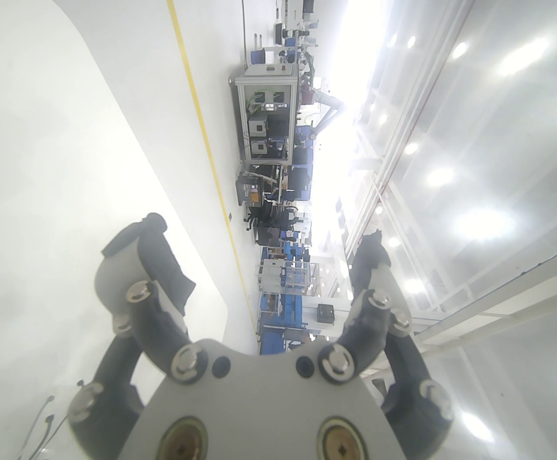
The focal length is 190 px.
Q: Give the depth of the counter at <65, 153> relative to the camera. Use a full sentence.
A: The z-distance from the camera to the counter at <65, 153> is 0.23 m.
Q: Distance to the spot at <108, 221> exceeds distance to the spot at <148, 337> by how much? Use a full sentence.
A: Taking the spot at <148, 337> as the reference, the spot at <108, 221> is farther away by 0.22 m.
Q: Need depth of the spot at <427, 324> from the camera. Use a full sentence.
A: The spot at <427, 324> is at a depth of 4.55 m.
